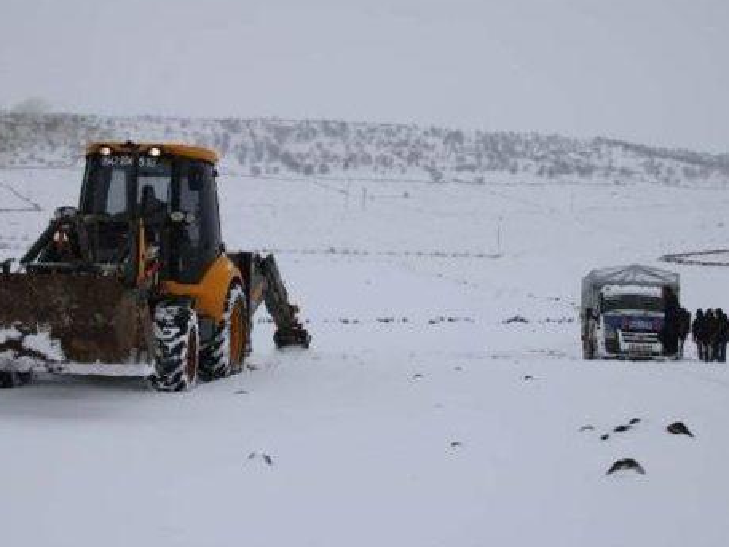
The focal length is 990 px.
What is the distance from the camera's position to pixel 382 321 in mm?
26763

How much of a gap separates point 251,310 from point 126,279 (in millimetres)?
4643

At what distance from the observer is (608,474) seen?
6347 millimetres

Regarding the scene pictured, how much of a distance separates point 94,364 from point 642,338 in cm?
1523

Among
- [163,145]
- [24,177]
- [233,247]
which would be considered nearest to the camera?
[163,145]

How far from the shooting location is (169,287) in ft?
34.8

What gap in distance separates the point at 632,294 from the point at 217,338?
1330 cm

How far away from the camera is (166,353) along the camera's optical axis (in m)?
9.60

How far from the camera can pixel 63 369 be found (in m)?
8.55

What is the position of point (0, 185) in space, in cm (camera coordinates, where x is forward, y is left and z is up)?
(6599, 2458, 593)

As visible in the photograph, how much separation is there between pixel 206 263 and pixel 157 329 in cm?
180

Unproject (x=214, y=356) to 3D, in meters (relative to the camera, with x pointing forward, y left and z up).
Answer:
(11.22, 1.71, -0.95)

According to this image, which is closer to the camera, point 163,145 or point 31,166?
point 163,145

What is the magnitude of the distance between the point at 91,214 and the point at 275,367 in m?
3.51

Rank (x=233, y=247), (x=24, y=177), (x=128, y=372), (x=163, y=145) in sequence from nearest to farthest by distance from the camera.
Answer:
(x=128, y=372) → (x=163, y=145) → (x=233, y=247) → (x=24, y=177)

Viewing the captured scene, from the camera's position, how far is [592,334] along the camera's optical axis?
874 inches

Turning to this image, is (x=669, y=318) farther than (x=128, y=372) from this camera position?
Yes

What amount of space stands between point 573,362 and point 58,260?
734 cm

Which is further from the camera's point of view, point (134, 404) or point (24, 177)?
point (24, 177)

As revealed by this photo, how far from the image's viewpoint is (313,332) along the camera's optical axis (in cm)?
2313

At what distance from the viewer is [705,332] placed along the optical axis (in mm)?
20514

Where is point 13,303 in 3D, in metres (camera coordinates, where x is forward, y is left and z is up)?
(8.49, 3.05, -0.26)

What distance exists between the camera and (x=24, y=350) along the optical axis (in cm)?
847
